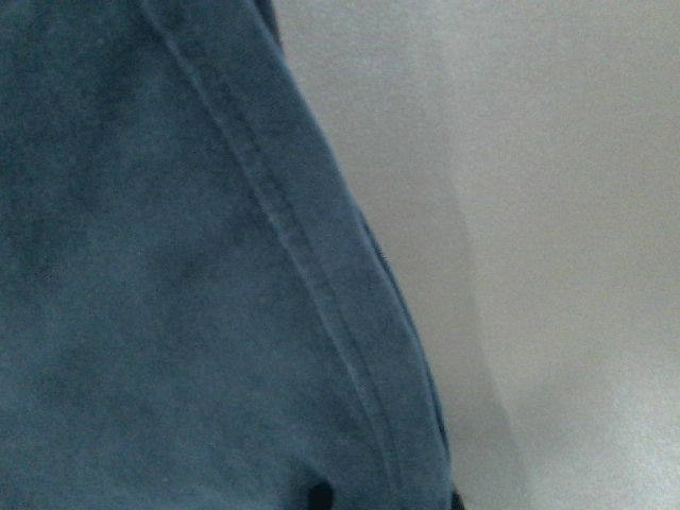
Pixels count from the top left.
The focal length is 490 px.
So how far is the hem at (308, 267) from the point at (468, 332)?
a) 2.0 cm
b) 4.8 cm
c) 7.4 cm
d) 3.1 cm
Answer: b
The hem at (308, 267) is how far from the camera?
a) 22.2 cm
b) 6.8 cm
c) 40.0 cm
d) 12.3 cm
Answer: d
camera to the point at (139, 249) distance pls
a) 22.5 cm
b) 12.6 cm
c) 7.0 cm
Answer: b
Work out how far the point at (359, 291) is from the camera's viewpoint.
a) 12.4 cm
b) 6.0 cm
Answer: a
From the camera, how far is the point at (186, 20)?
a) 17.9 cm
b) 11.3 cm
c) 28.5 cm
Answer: b
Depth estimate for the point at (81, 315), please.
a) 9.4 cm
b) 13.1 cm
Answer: b
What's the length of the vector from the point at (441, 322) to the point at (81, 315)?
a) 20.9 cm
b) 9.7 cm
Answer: b
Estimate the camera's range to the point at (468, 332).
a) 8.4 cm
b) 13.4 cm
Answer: b
